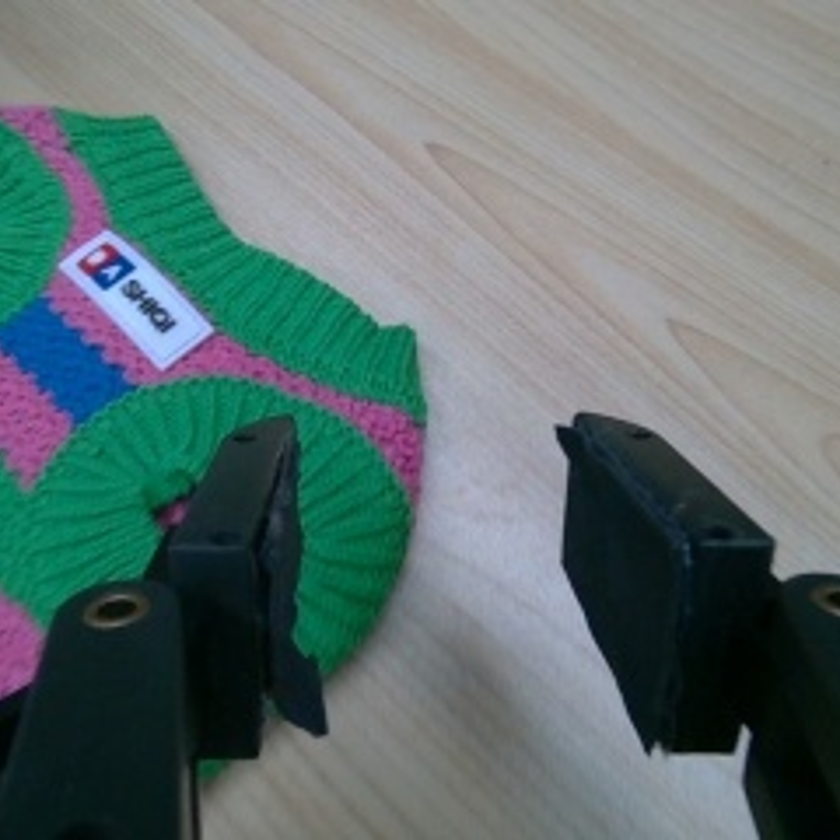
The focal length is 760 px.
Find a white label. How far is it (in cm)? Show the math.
Location: (106, 267)
Edges: (113, 321), (163, 273)
Span in pixels = sqrt((163 - 113)^2 + (321 - 273)^2) = 69 px
Physical span ≈ 1.5 cm
Distance = focal length * physical span / span in pixels = 760 * 1.5 / 69 = 16.5 cm
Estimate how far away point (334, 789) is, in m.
0.126
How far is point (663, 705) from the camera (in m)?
0.071
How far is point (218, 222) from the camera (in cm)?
17.6
